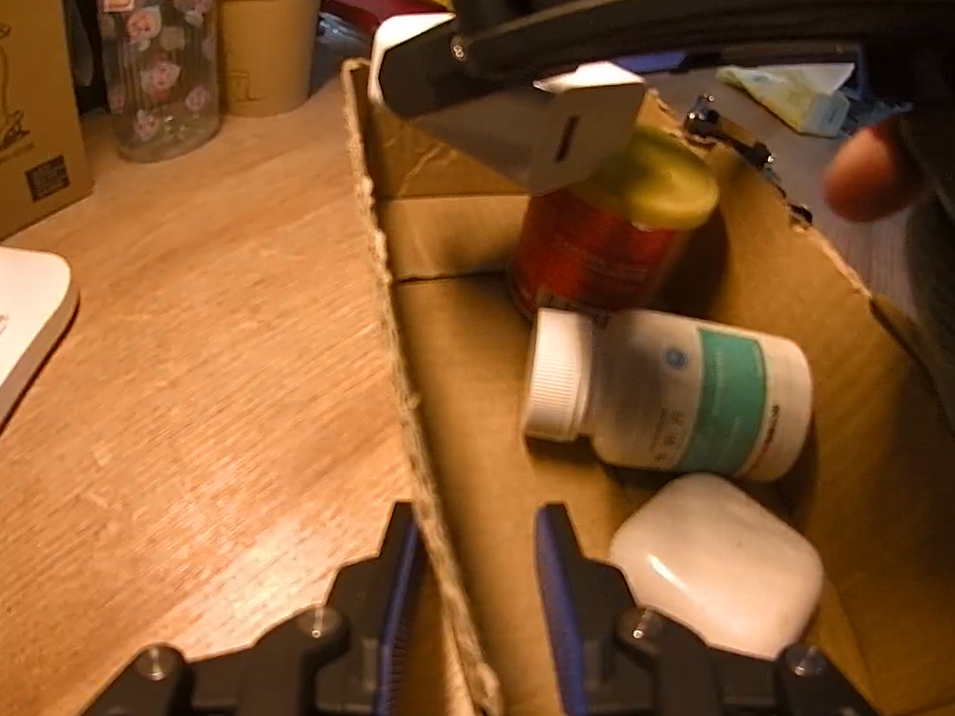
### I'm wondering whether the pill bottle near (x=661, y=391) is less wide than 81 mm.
yes

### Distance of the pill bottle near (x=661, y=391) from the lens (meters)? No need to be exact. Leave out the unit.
0.12

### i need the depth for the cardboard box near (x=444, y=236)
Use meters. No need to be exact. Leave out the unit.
0.21

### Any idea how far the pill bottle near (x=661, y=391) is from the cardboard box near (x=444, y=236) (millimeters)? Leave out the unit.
120

